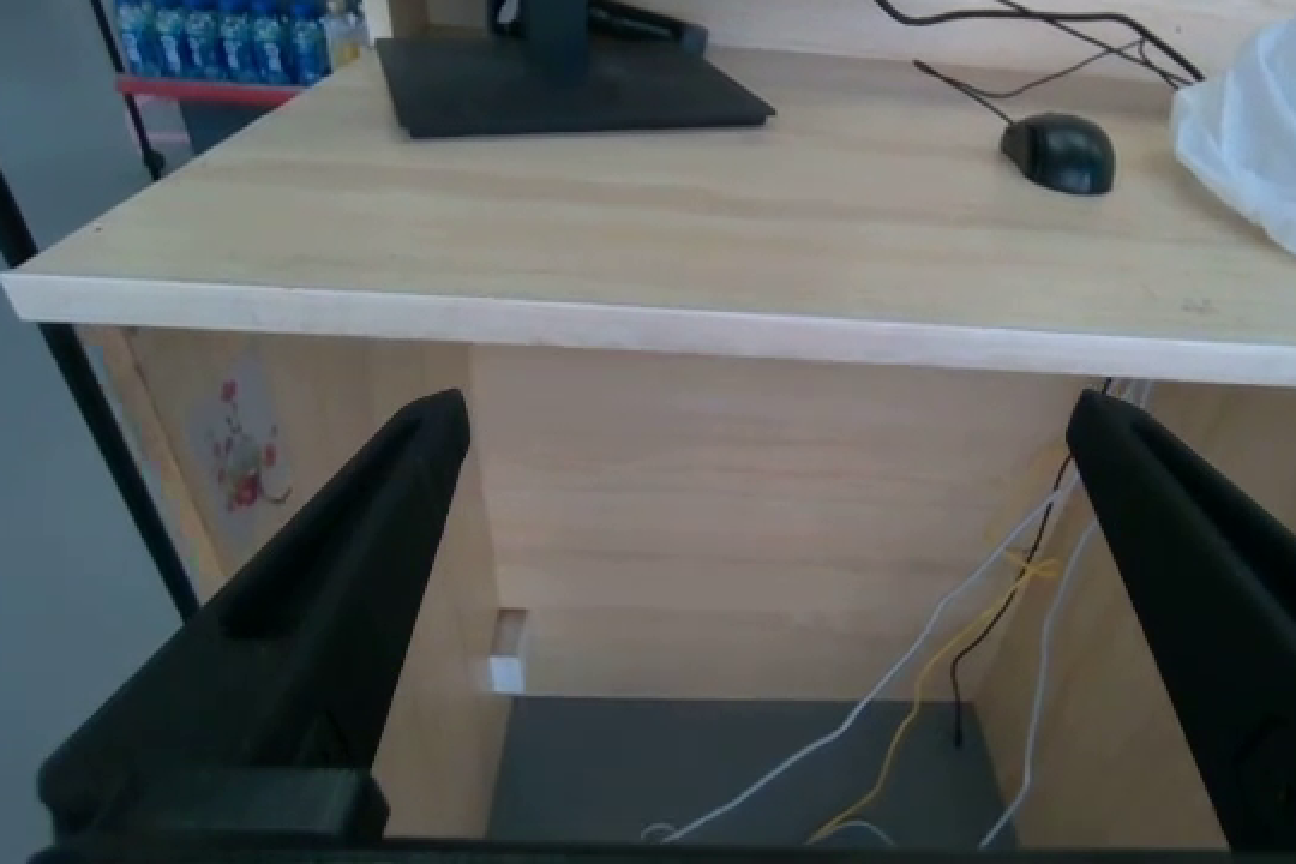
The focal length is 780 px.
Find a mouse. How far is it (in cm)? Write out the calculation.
Location: (1057, 145)
Opposite edges: (1006, 153), (1114, 153)
Span in pixels = 1114 - 1006 = 108 px
Actual span ≈ 5.7 cm
Depth = focal length · actual span / span in pixels = 780 · 5.7 / 108 = 41.2 cm
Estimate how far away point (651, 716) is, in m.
1.133
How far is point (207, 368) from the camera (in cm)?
40.9
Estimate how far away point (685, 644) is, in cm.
110.6
